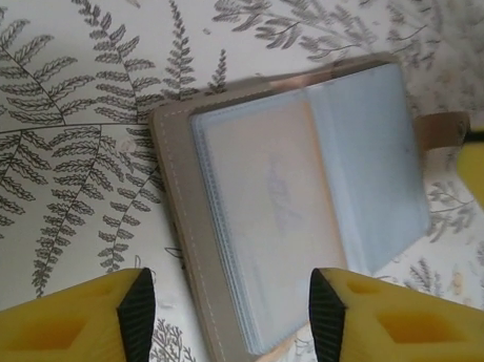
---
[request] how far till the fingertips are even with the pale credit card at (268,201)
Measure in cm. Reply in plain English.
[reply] Estimated 6.5 centimetres.
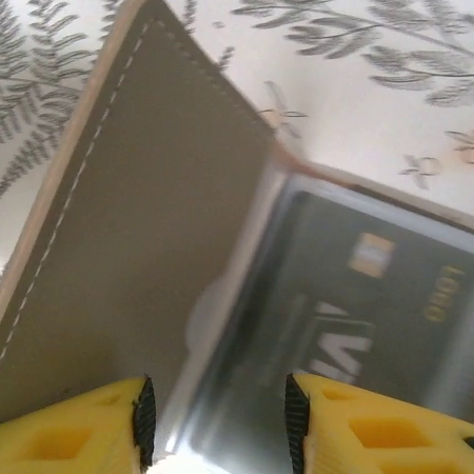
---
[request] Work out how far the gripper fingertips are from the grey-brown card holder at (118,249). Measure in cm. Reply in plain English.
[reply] 4.1 centimetres.
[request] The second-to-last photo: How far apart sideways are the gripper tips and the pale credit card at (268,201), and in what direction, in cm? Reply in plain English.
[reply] Should be 1.5 centimetres to the right.
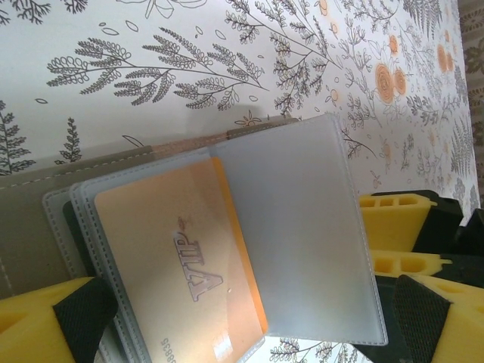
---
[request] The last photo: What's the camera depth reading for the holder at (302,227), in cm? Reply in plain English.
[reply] Close to 11.7 centimetres.
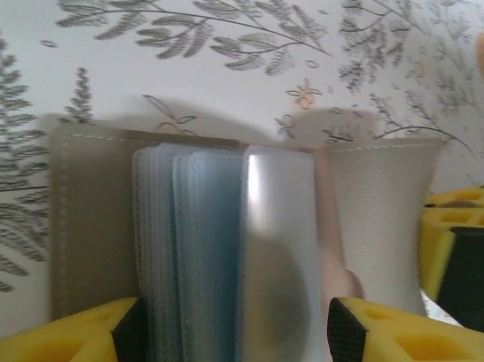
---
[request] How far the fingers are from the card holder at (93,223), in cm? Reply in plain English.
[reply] The fingertips are 4.8 centimetres from the card holder at (93,223).
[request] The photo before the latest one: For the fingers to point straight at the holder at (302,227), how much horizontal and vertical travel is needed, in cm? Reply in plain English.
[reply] Approximately 2.1 centimetres to the right and 0.4 centimetres up.
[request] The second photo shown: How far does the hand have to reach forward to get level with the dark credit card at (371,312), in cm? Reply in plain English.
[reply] About 2.6 centimetres, forward only.
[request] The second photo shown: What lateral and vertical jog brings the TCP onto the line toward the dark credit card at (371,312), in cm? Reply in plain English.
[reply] Just 4.3 centimetres to the right and 0.4 centimetres up.
